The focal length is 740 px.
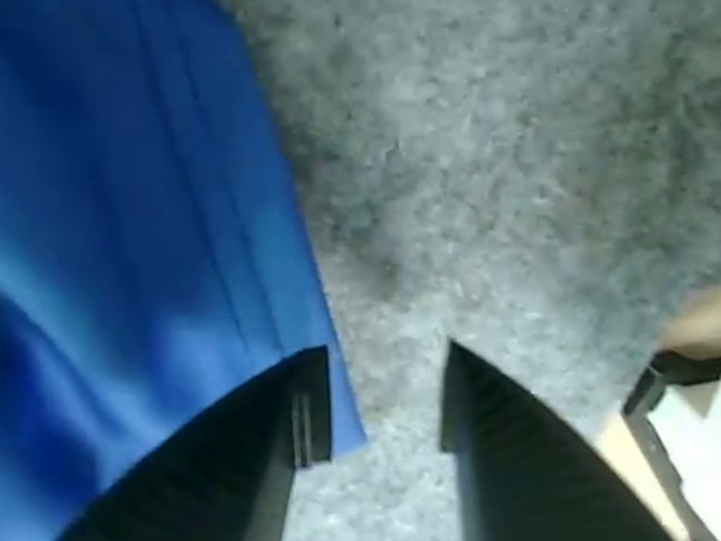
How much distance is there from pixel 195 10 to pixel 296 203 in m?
0.035

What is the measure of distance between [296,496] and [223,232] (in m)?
0.063

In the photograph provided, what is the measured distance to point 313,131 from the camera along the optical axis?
126 mm

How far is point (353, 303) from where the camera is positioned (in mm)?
141

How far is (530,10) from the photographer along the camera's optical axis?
0.124 metres

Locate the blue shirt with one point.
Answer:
(48, 254)

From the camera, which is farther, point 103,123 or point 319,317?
point 319,317

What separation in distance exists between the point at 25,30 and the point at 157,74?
1.9 cm

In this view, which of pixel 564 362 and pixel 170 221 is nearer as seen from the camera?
pixel 170 221

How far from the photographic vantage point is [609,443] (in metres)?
0.172

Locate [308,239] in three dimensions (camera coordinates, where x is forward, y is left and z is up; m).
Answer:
(0.129, 0.009, 0.005)

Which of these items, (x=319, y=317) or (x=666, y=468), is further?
(x=666, y=468)

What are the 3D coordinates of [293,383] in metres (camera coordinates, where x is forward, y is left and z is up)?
(0.122, 0.011, -0.019)

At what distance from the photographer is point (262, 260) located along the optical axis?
0.127m

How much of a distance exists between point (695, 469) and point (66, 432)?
5.25 inches

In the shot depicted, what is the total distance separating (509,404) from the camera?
11.4 cm

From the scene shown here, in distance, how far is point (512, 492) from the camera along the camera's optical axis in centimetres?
9.4

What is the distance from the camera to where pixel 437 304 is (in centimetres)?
14.3
